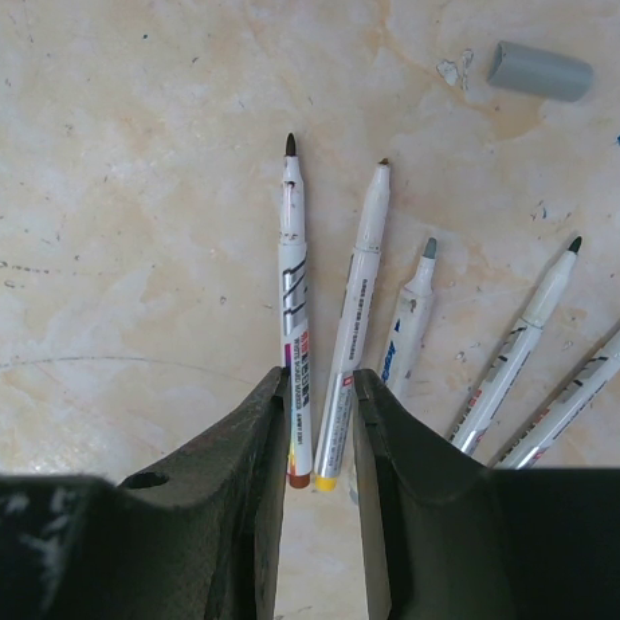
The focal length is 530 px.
In this picture, how far from the camera is the grey cap at (541, 73)? No need to be exact. Tell me briefly. Approximately 161 millimetres.
What's the biggest dimension of the grey cap at (541, 73)? No need to be exact. Tell me briefly. Roughly 31 millimetres.
Quick one: depth of the white pen at (607, 364)? No need to be exact. Tell me briefly. I'd say 196 millimetres.
